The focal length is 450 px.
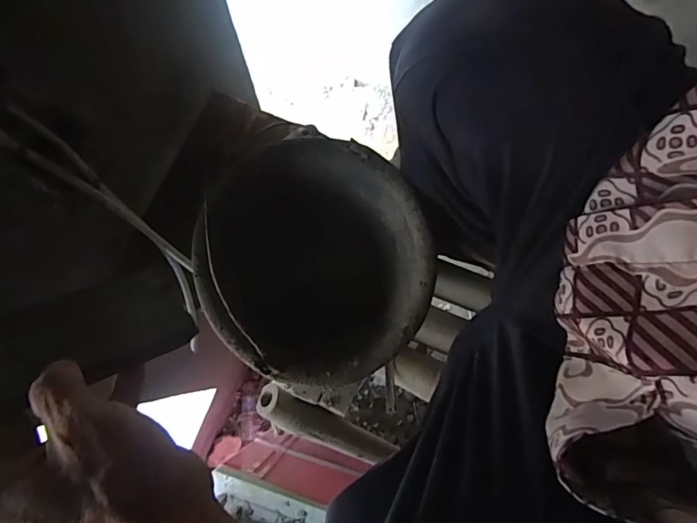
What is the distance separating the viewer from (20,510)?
17.5cm

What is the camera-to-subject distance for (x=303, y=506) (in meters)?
0.976

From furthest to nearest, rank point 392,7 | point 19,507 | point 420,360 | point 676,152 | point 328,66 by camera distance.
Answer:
point 328,66 > point 392,7 > point 420,360 > point 676,152 > point 19,507

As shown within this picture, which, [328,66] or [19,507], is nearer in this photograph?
[19,507]

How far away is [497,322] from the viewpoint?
1.246 feet

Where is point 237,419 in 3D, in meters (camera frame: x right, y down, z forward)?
(-0.434, 0.617, 1.745)

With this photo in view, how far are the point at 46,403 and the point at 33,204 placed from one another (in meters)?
0.321

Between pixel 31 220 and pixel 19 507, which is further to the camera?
pixel 31 220

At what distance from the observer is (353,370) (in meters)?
0.463

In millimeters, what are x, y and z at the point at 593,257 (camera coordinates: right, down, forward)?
(132, -2, 256)

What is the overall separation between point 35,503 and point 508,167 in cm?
27.8

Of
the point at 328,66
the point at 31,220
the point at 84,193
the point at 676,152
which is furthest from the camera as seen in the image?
the point at 328,66

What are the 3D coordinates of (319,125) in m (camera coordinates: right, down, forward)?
(-0.141, -0.645, 2.144)

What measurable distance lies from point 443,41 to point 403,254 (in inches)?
11.89

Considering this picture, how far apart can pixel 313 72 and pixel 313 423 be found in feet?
5.921

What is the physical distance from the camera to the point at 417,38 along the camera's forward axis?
264mm

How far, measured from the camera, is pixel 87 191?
0.492 m

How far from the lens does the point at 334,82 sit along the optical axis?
83.77 inches

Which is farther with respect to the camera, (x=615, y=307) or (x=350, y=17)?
(x=350, y=17)

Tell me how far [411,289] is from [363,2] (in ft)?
5.348

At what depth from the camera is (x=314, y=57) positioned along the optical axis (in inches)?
80.26

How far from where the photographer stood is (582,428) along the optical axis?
0.218 m

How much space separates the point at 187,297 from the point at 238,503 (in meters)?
0.599
